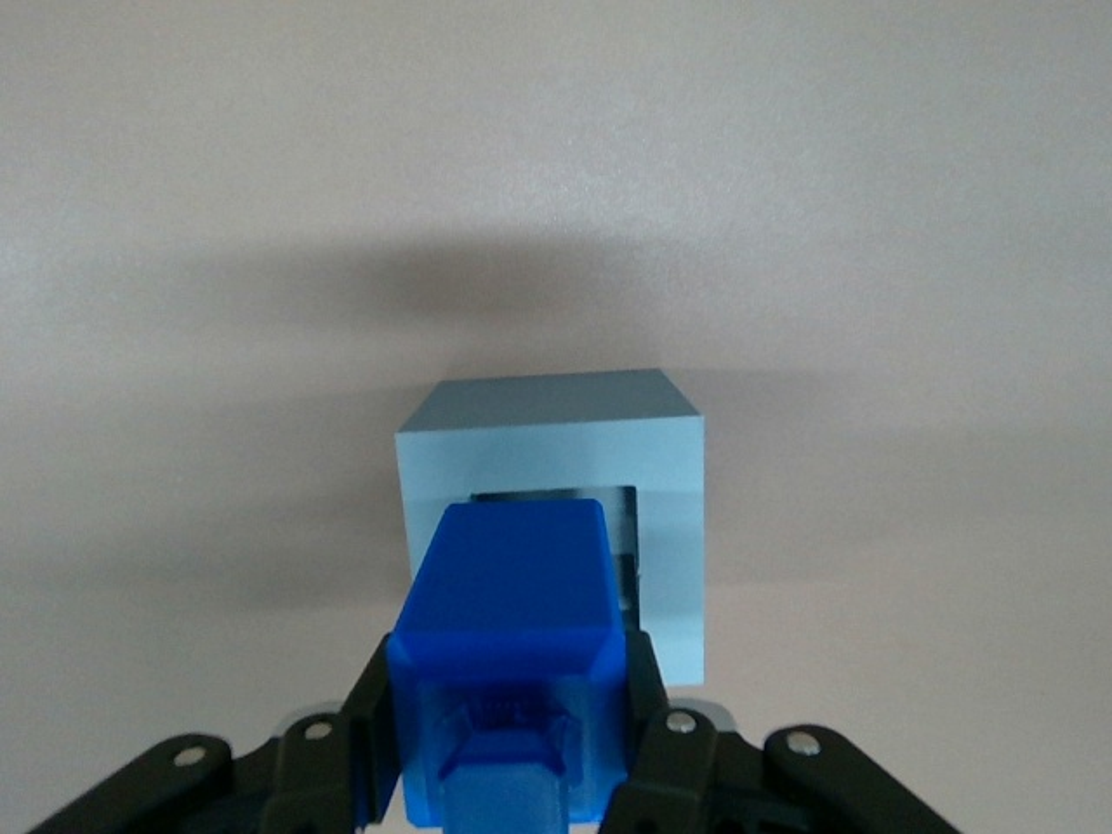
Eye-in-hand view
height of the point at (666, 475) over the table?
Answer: It's 3.1 in up.
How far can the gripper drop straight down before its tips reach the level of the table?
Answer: The tips are 5.2 in up.
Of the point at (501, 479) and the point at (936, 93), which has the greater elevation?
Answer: It's the point at (501, 479).
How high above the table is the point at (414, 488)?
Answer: Its height is 3.1 in.
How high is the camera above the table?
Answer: It's 10.7 in up.
